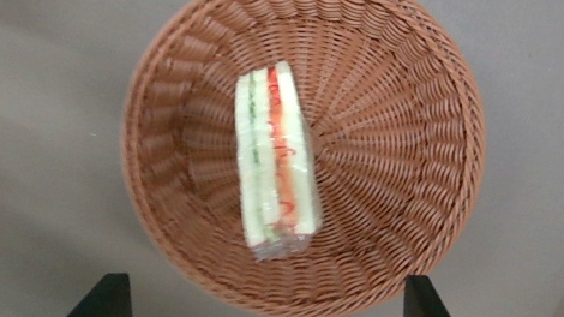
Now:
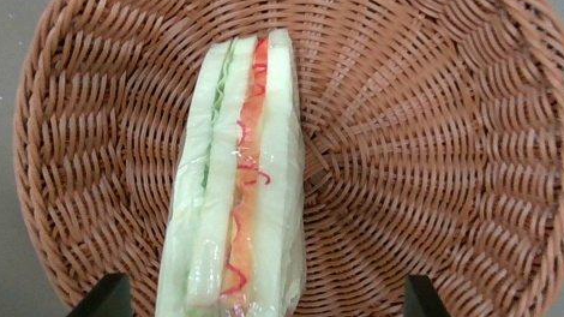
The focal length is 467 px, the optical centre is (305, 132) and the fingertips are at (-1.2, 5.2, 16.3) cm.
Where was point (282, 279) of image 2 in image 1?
[312, 206]
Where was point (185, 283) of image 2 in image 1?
[259, 214]
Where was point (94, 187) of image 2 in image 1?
[171, 183]
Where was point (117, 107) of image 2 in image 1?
[178, 127]
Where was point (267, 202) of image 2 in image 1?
[296, 164]
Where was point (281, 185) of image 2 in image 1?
[302, 154]
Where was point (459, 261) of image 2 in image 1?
[418, 191]
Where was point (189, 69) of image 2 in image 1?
[224, 94]
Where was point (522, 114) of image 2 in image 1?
[439, 90]
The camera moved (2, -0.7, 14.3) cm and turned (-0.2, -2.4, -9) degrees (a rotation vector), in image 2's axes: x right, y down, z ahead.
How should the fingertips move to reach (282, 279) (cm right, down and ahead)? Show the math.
Match in image 1: (312, 206)
Lens distortion: small
Without the rotation = (312, 206) rotated by (0.2, 2.4, 9) degrees = (320, 206)
Disparity in y = 206 - 279 = -73 px
Pixels from centre = 206 - 132 = 74 px
Depth = (focal length * move down - pixels from centre * move ahead) / disparity = (467 * (-0.7) - 74 * 14.3) / (-73) = (-326.9 - 1058.2) / (-73) = -1385.1 / (-73) = 19.0 cm
Right of the camera = (x - centre x) * depth / focal length = (282 - 305) * 19.0 / 467 = -0.9 cm
Down from the camera = (y - centre y) * depth / focal length = (279 - 132) * 19.0 / 467 = 6.0 cm
From the fingertips = (right, down, depth) - fingertips = (-0.9, 6.0, 19.0) - (-1.2, 5.2, 16.3) = (0.3, 0.8, 2.7) cm
Would closing now pinch that exact spot? no
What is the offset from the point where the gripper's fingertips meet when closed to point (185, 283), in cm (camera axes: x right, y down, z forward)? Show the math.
Match in image 1: (259, 214)
Lens distortion: small
Without the rotation = (259, 214) rotated by (0.2, 2.4, 9) degrees = (267, 205)
Disparity in x = 267 - 185 = 82 px
Pixels from centre = 267 - 305 = -38 px
Depth = (focal length * move right - pixels from centre * move ahead) / disparity = (467 * 2 - (-38) * 14.3) / 82 = (934 - (-543.4)) / 82 = 1477.4 / 82 = 18.0 cm
Right of the camera = (x - centre x) * depth / focal length = (185 - 305) * 18.0 / 467 = -4.6 cm
Down from the camera = (y - centre y) * depth / focal length = (283 - 132) * 18.0 / 467 = 5.8 cm
From the fingertips = (right, down, depth) - fingertips = (-4.6, 5.8, 18.0) - (-1.2, 5.2, 16.3) = (-3.4, 0.6, 1.7) cm
Would closing now pinch that exact spot? no
